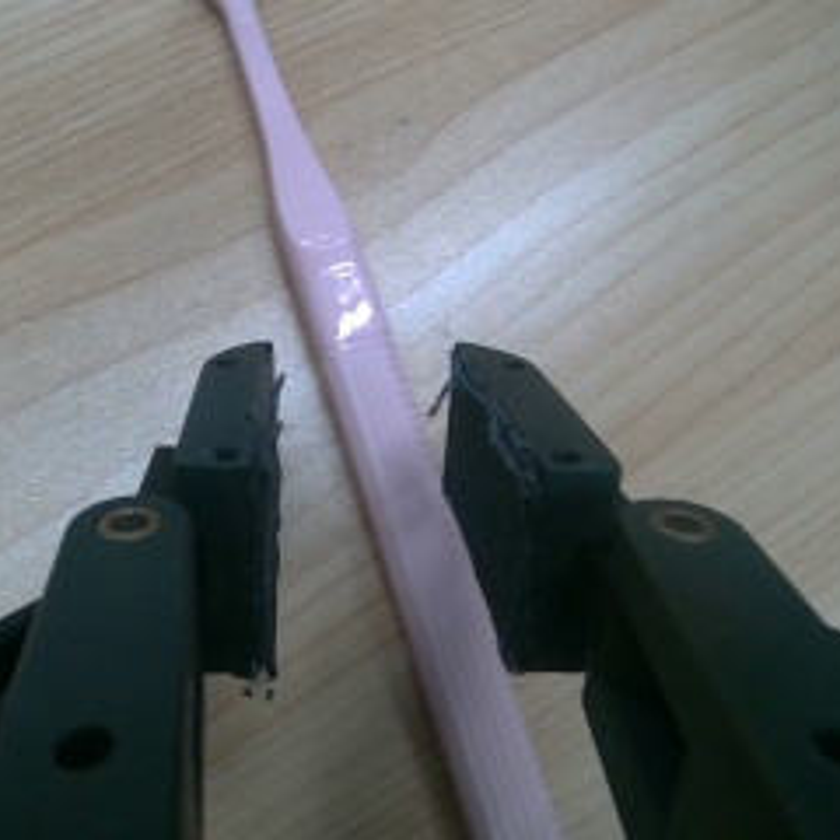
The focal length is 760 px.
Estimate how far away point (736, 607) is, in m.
0.062
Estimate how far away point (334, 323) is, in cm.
12.6
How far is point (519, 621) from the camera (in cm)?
8.0
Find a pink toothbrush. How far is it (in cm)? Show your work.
Location: (369, 404)
Edge pixels: (342, 434), (415, 410)
Size in pixels = √((415 − 342)² + (434 − 410)²) = 77 px
Physical size ≈ 1.3 cm
Distance = focal length × physical size ÷ size in pixels = 760 × 1.3 ÷ 77 = 12.8 cm
